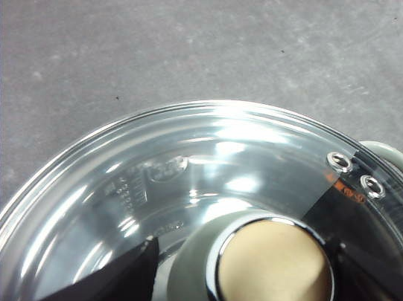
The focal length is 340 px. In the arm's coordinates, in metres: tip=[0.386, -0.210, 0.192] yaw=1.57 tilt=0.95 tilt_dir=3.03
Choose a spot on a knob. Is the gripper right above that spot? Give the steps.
Knob: pixel (271, 286)
Where the gripper would land: (242, 247)
Error right in the image ~ 0.007 m
Error up in the image ~ -0.019 m
Image right, in the arm's axes = (cos(yaw), sin(yaw)) = (cos(1.57), sin(1.57)) = (0.001, 1.000)
Image up, in the arm's axes = (-sin(yaw), cos(yaw)) = (-1.000, 0.001)
Move = error right * image right + error up * image up = 0.007 * (0.001, 1.000) + (-0.019) * (-1.000, 0.001) = (0.019, 0.007) m
Goal = tip + move = (0.386, -0.210) + (0.019, 0.007) = (0.405, -0.203) m
Length of the move = sqrt(0.019**2 + 0.007**2) = 0.02025 m
Lined up (within 0.02 m)? 0.02025 >= 0.02, so no
